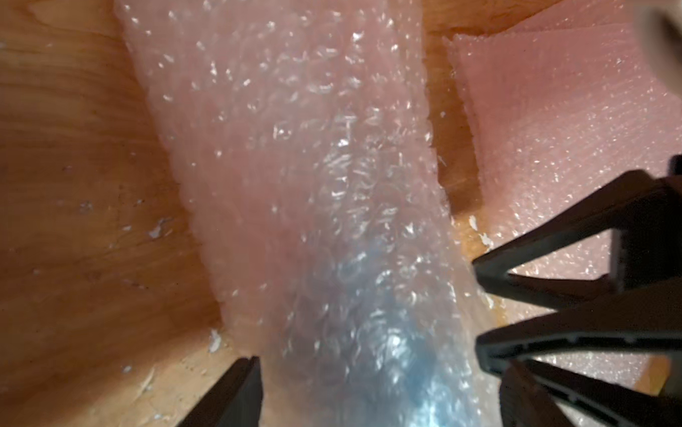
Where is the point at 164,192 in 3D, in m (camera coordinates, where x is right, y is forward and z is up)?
(-0.061, 0.127, 0.007)

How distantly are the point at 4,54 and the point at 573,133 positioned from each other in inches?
12.69

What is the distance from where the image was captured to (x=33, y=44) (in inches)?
4.36

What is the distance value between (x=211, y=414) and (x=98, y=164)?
84mm

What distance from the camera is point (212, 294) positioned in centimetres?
13.5

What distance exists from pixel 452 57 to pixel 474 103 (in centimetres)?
3.0

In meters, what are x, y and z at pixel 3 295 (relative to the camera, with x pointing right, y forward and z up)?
(-0.095, 0.110, -0.021)

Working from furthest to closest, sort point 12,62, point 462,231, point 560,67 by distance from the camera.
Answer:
point 560,67, point 462,231, point 12,62

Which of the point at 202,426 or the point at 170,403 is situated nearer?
the point at 202,426

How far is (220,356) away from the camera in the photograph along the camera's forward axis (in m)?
0.136

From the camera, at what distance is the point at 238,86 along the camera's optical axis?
0.113 meters

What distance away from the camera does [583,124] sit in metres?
0.259

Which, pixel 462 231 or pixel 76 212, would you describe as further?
pixel 462 231

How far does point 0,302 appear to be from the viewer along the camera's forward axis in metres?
0.110

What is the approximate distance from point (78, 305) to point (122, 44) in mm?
80

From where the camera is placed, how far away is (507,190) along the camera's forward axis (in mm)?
213

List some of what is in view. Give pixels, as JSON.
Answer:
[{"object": "clear bubble-wrap roll", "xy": [280, 103]}]

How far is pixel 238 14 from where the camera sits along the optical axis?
10.8 centimetres
